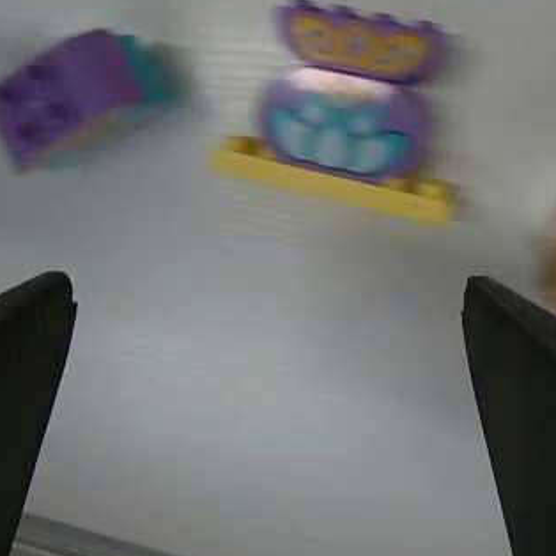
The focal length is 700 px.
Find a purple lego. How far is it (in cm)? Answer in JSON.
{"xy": [388, 48], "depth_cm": 25.1}
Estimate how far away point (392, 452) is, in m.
0.302
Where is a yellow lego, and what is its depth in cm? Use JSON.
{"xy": [415, 199], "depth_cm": 25.6}
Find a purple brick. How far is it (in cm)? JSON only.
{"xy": [57, 96], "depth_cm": 25.5}
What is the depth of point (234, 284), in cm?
30.9
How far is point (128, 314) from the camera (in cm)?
32.3
